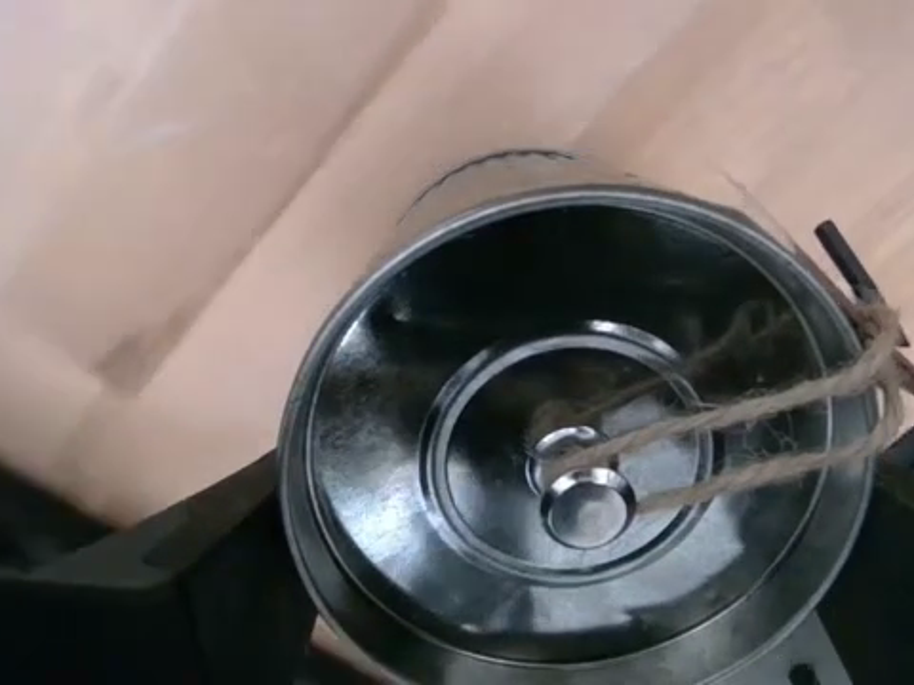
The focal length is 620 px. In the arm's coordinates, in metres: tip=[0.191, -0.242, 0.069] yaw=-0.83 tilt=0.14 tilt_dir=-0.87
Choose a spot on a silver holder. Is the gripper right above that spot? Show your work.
Silver holder: at (589, 510)
Going straight down, the gripper lands at: (564, 455)
Gap right in the picture: about -0.005 m, ignoring height (the point only appears right of the landing spot because of the viewpoint)
Gap up in the picture: about 0.010 m, ignoring height (the point only appears below the landing spot because of the viewpoint)
Picture right, in the arm's axes = (cos(yaw), sin(yaw)) = (cos(-0.83), sin(-0.83)) = (0.675, -0.738)
Picture up, in the arm's axes = (-sin(yaw), cos(yaw)) = (0.738, 0.675)
Move = gap right * picture right + gap up * picture up = -0.005 * (0.675, -0.738) + 0.010 * (0.738, 0.675) = (0.004, 0.010) m
New position = tip + move = (0.191, -0.242) + (0.004, 0.010) = (0.195, -0.232) m
Distance to move = sqrt(0.004^2 + 0.010^2) = 0.011 m
Lined up (within 0.02 m)? 0.011 < 0.02, so yes
